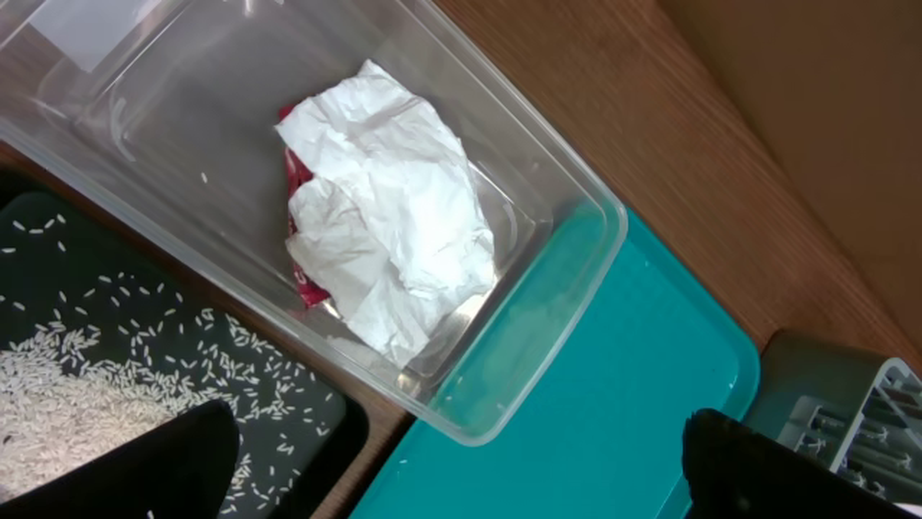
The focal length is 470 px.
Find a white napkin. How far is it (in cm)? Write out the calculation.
Location: (392, 242)
Endpoints: (301, 104), (460, 304)
Span in the image = sqrt((460 - 301)^2 + (304 - 104)^2) = 256 px
Actual span ≈ 17.7 cm
Distance from the camera = focal length * actual span / span in the image = 470 * 17.7 / 256 = 32.5 cm
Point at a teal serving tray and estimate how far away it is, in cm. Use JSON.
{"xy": [657, 358], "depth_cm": 45.9}
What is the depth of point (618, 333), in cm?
44.0
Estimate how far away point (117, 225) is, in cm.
29.5
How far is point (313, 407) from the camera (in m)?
0.342
